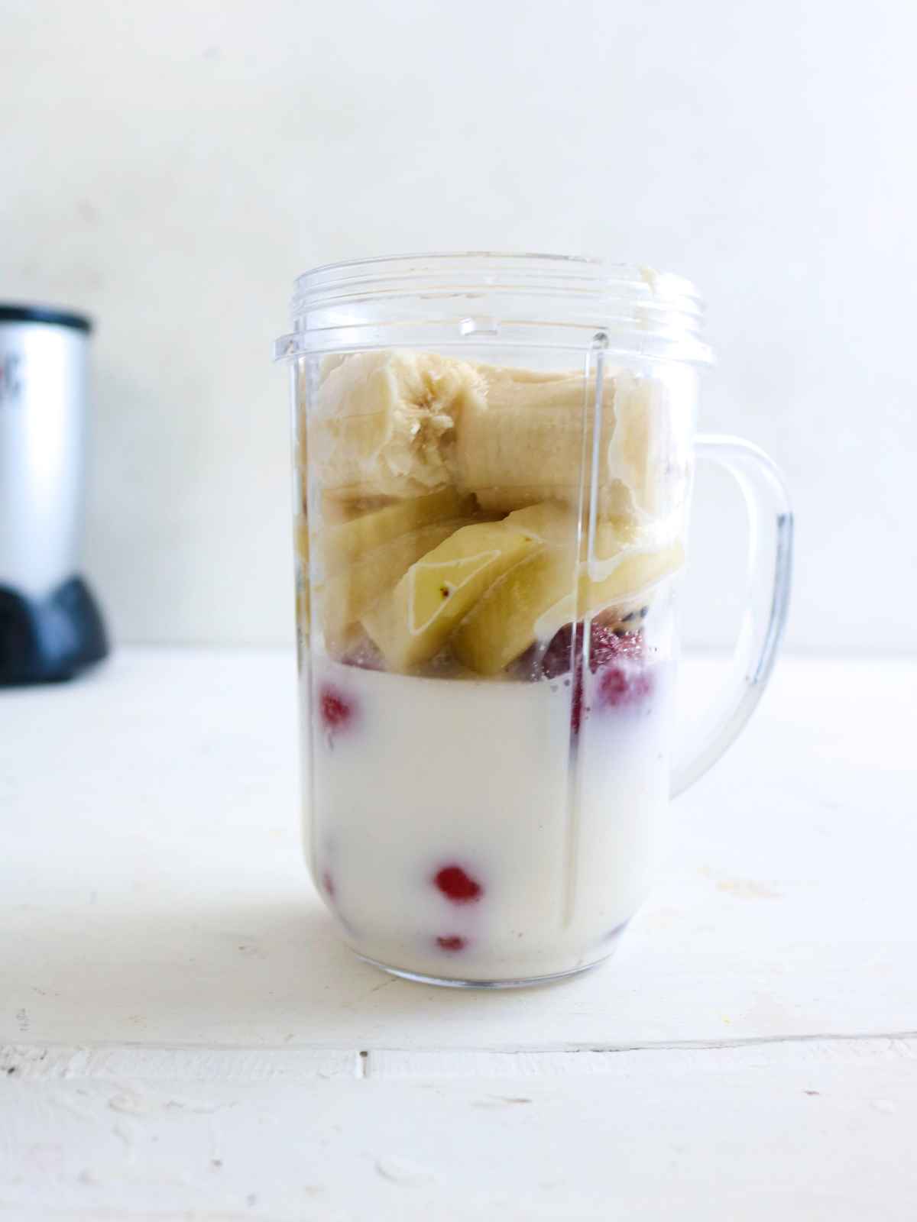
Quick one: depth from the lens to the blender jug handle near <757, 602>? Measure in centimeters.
36.3 cm

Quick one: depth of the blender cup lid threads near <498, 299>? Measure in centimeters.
31.3 cm

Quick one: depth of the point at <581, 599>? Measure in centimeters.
30.9 cm

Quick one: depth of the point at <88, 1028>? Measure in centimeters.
31.1 cm

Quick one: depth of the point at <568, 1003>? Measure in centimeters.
32.4 cm

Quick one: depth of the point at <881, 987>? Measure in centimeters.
33.4 cm

